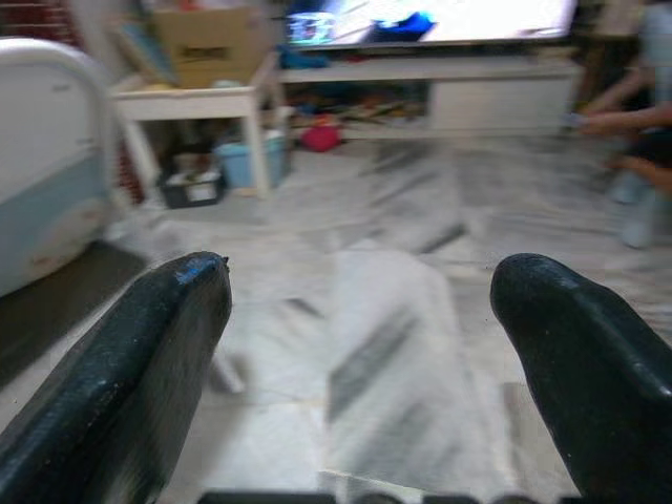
the spot at pixel (569, 312) range from camera - 7.6 centimetres
the spot at pixel (288, 411) range from camera - 88.9 centimetres
the spot at pixel (483, 408) range from camera - 87.2 centimetres
the spot at pixel (92, 98) range from camera - 52.1 centimetres
the spot at pixel (306, 338) range from camera - 103.1 centimetres
the spot at pixel (561, 360) range from camera - 7.3 centimetres
the spot at pixel (502, 467) camera depth - 78.3 centimetres
the spot at pixel (561, 360) to the spot at pixel (288, 411) straight line - 88.5 centimetres
